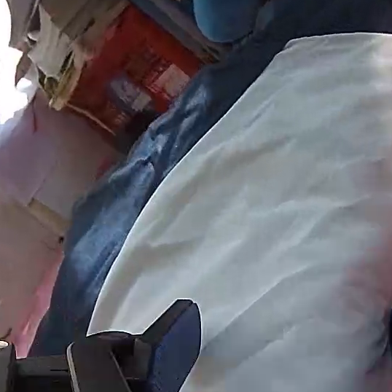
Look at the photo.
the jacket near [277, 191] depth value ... 174 millimeters
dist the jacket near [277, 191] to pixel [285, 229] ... 14 millimeters
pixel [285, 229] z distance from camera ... 166 millimeters
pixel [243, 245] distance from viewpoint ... 168 millimeters
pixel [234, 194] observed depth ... 183 millimeters
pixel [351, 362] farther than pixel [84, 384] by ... 49 millimeters
